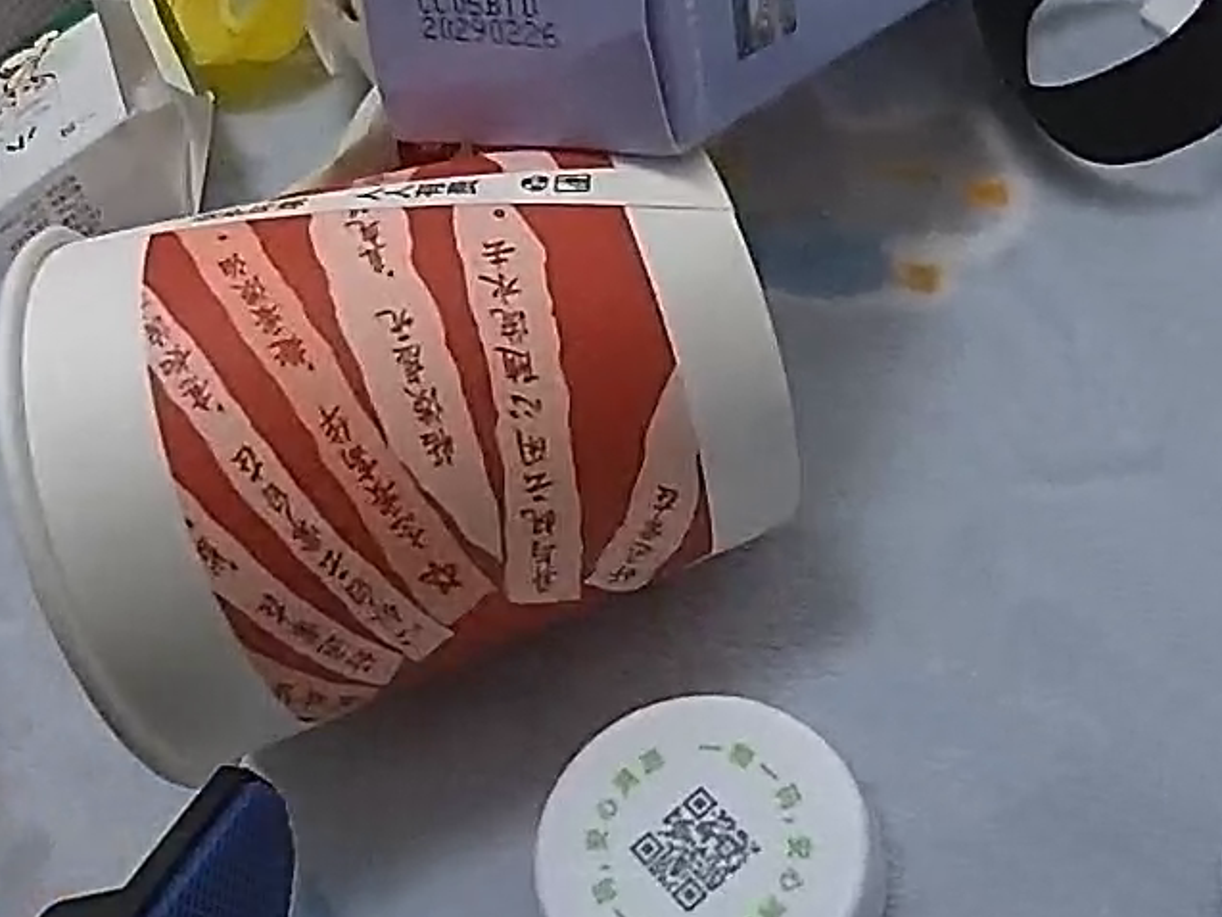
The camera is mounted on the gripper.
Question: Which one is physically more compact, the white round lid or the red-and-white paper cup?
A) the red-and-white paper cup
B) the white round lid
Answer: B

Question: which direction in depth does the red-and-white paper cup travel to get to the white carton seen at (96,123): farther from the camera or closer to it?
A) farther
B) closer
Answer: A

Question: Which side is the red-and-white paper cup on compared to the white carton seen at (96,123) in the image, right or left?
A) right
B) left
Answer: A

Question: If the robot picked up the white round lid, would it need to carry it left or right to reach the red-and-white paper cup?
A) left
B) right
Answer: A

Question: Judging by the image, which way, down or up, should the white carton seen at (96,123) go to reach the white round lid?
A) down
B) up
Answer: A

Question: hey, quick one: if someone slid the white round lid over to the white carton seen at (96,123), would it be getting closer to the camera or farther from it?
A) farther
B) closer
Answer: A

